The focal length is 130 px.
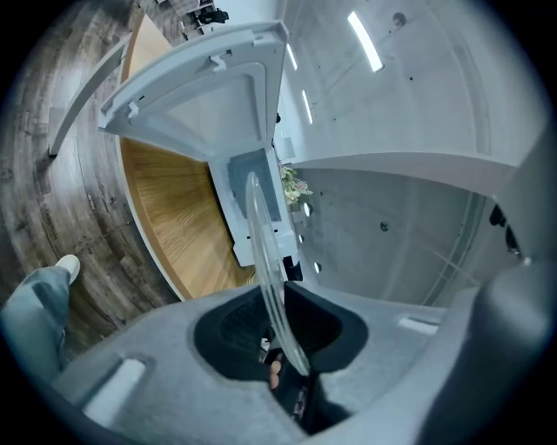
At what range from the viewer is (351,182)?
308.4 centimetres

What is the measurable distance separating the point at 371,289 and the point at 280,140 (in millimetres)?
5739

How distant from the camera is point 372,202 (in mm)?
2629

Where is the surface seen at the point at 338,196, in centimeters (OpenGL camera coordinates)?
(178.6, 67.9, -372.8)

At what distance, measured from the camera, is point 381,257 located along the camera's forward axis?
2.615m

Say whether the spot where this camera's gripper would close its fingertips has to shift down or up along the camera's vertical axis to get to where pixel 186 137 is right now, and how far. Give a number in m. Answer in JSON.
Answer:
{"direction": "up", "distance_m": 0.218}

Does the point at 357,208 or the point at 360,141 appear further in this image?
the point at 357,208

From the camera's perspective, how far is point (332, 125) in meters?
3.136

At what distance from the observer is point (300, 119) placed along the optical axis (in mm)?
3940

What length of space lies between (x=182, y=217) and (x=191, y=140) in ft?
0.557

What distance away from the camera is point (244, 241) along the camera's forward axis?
50.0cm

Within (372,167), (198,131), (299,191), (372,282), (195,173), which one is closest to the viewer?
(198,131)

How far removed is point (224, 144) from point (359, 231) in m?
3.763

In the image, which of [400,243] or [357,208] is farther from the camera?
[357,208]

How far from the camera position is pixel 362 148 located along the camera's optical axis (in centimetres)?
251.2

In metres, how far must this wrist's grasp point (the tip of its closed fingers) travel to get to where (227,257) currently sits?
0.393

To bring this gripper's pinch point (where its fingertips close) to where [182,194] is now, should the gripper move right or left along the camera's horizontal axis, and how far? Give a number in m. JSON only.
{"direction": "left", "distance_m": 0.235}

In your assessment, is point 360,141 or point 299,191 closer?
point 299,191

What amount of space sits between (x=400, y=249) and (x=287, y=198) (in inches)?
116.35

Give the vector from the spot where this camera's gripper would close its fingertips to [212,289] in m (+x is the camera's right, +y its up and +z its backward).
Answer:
(-0.178, -0.127, -0.180)

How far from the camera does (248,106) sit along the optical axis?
0.568ft

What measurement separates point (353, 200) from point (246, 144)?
3.497 meters

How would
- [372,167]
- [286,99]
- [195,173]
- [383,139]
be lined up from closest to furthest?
1. [195,173]
2. [372,167]
3. [383,139]
4. [286,99]

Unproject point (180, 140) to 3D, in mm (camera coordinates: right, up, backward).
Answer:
(-201, 161, -205)

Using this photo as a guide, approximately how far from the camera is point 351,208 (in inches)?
131.98

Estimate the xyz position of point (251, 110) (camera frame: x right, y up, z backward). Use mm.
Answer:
(-50, 191, -189)

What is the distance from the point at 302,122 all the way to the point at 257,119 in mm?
5049
